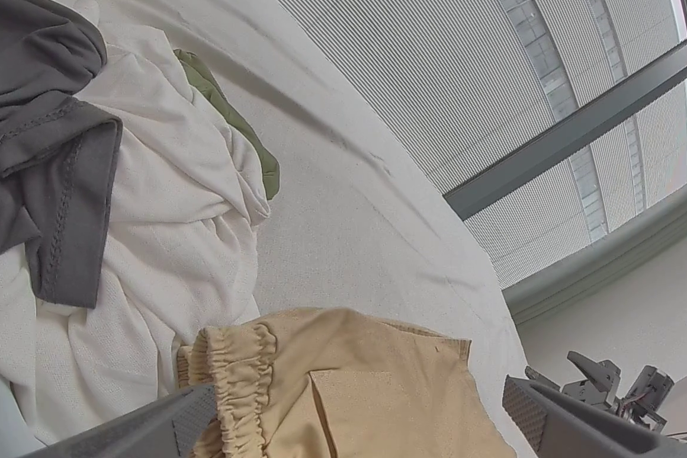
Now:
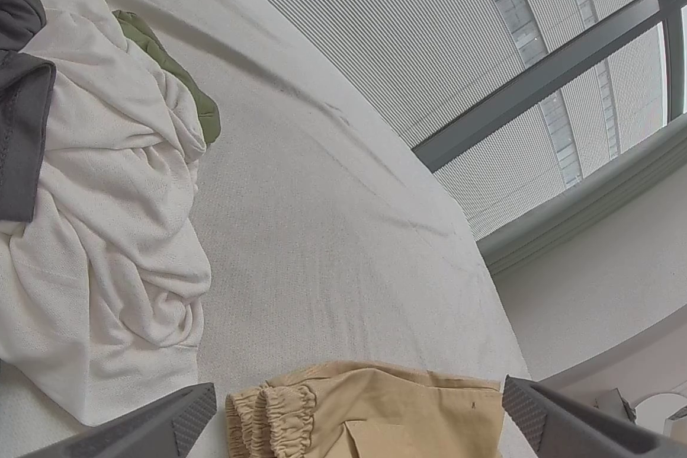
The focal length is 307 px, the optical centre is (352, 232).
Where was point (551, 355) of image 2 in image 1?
hidden
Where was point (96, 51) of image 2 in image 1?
[165, 105]
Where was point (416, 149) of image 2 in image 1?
[448, 197]
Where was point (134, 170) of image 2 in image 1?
[205, 247]
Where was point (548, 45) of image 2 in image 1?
[576, 93]
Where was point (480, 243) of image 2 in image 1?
[505, 293]
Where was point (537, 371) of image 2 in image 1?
hidden
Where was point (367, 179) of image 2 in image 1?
[407, 234]
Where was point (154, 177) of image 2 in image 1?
[224, 254]
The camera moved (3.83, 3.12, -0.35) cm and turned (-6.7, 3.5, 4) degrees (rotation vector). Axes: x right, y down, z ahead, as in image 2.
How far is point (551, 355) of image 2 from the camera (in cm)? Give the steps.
Same point in image 1: hidden, so can't triangulate
Depth by eye ≈ 161.7 cm
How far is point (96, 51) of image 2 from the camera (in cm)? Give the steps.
Same point in image 1: (165, 105)
Lens distortion: too large to triangulate
Depth by eye ≈ 14.0 cm
